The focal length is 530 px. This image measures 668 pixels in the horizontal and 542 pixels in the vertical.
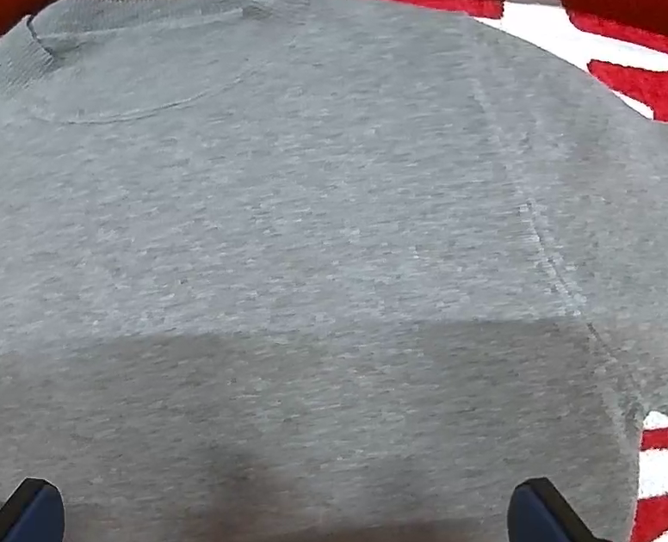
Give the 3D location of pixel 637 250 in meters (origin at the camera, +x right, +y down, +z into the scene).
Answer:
(0.131, -0.012, 0.202)

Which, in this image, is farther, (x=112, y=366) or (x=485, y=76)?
(x=485, y=76)

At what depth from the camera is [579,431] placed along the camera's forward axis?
17.5 cm

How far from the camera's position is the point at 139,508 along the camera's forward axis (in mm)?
163

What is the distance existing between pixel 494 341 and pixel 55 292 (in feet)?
0.544

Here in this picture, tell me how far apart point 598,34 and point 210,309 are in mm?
263

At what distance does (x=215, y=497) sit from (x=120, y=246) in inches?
3.97

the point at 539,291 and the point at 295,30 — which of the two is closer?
the point at 539,291

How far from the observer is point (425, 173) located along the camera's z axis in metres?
0.207

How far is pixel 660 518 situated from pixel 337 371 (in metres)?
0.150

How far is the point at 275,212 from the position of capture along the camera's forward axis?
0.660 feet

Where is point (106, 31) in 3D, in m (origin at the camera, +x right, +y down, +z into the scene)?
(-0.118, -0.133, 0.246)

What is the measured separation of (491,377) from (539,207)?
7.3 centimetres

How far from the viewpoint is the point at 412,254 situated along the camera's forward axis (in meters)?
0.195

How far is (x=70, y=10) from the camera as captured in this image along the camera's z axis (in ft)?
0.778

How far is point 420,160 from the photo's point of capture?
0.209 meters

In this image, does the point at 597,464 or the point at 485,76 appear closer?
the point at 597,464

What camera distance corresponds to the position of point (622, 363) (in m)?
0.187

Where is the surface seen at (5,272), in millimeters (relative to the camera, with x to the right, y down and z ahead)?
(-132, -3, 186)

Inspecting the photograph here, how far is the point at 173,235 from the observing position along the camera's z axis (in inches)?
7.71

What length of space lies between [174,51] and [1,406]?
0.598ft
